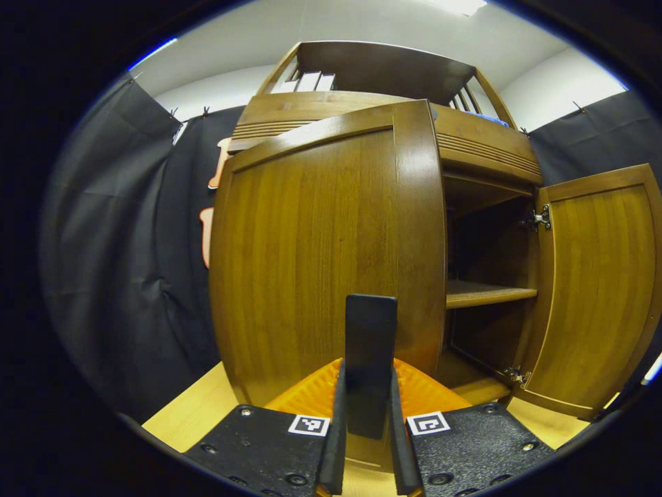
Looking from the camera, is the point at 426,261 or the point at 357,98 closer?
the point at 426,261

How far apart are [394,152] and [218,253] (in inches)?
9.48

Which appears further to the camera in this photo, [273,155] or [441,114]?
[441,114]

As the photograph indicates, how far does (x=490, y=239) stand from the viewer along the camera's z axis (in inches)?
17.28

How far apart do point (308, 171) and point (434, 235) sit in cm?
13.5

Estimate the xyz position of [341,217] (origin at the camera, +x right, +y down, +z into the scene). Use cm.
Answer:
(0.9, -2.9, 18.1)

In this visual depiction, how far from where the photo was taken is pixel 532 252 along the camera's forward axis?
290 mm

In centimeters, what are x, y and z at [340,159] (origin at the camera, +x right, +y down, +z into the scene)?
(0.7, -9.2, 18.5)

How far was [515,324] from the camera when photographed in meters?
0.32

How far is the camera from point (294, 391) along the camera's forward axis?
0.09 meters

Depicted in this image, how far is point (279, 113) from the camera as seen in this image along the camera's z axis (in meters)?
0.28

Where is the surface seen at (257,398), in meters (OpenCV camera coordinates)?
(-0.113, 0.230, 0.226)

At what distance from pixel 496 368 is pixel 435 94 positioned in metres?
1.03

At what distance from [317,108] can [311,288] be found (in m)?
0.30

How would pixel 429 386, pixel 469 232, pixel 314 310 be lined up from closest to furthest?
1. pixel 429 386
2. pixel 314 310
3. pixel 469 232

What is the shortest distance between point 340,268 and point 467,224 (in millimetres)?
551

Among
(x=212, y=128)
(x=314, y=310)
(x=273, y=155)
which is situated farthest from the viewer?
(x=212, y=128)

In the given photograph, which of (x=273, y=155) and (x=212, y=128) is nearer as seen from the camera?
(x=273, y=155)

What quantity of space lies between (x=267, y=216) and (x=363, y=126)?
138 millimetres

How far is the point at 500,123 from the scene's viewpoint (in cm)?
27.5

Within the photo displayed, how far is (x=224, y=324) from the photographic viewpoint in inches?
9.95

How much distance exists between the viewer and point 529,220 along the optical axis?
0.954 ft

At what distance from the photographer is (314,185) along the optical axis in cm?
19.7
